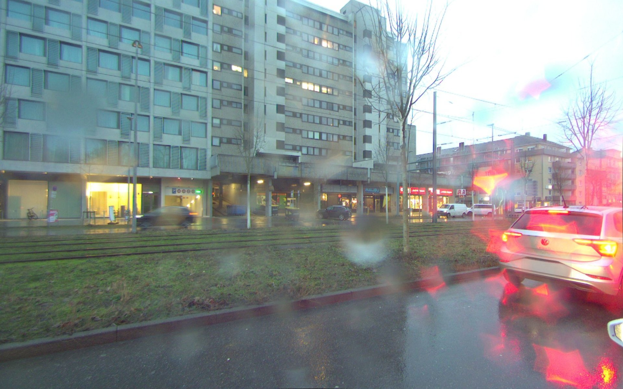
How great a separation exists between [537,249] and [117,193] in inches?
1467

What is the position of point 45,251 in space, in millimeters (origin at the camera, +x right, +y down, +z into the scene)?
(-6556, 1273, 7809)

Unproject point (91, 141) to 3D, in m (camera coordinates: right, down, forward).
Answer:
(-17.86, -4.29, 25.67)

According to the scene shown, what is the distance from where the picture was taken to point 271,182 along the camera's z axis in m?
39.5

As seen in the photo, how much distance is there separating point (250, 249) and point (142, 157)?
29870mm

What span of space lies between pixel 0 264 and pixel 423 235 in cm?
1195

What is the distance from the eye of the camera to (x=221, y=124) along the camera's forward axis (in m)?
48.7

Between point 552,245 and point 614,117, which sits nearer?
point 552,245

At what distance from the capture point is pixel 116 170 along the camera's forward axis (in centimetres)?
3149

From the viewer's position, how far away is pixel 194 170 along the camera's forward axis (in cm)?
3527

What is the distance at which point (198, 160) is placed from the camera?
37660mm

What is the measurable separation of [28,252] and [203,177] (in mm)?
30810

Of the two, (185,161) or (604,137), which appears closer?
(604,137)

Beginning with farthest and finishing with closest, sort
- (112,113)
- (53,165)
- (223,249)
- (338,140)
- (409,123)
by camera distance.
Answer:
(338,140)
(112,113)
(53,165)
(223,249)
(409,123)

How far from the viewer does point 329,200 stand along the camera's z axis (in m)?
51.6

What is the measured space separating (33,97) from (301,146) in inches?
1404

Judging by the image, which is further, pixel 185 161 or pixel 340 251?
pixel 185 161

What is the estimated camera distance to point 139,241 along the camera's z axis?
980 centimetres

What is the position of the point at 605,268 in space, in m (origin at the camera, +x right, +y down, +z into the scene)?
(4.09, 0.97, 4.47)

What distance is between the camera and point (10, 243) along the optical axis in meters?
9.03

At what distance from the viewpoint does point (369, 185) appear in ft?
160

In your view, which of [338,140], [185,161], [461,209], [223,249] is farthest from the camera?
[338,140]

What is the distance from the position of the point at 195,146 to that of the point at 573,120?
108 ft
